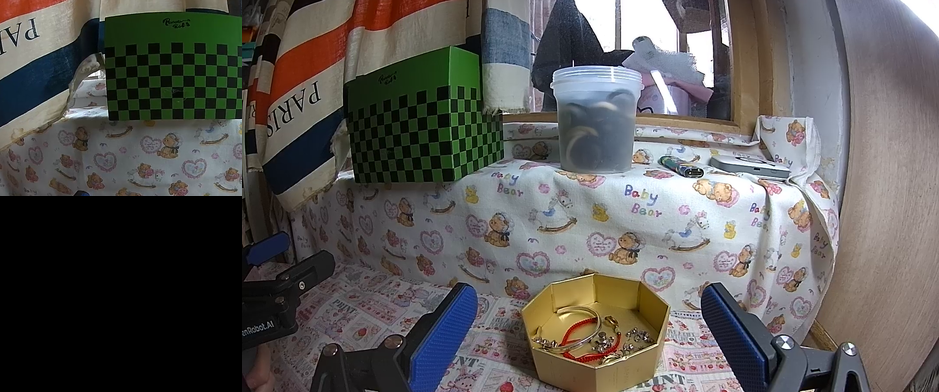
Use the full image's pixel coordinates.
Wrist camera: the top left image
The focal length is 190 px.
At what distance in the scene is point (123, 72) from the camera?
0.226 meters

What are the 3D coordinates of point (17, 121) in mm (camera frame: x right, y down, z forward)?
(-165, 26, 262)

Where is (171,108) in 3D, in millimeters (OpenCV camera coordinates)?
(60, 12, 218)

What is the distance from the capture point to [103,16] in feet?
1.067

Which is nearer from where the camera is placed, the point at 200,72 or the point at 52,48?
the point at 200,72

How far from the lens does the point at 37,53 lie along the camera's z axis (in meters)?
0.261

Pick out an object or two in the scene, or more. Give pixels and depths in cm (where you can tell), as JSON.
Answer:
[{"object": "striped curtain", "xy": [18, 27]}, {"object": "green checkered box", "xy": [176, 70], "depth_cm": 21.0}]

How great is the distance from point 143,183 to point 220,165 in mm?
120

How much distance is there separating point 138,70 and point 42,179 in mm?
257

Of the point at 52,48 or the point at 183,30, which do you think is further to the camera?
the point at 52,48

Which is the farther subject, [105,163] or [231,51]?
[105,163]

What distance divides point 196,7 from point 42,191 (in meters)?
0.445

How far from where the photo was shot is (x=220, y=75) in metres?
0.197

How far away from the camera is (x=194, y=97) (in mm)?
209

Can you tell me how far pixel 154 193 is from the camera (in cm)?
25.6

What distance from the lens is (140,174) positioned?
10.16 inches

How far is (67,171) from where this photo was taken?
290 mm

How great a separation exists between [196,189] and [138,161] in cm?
10.0
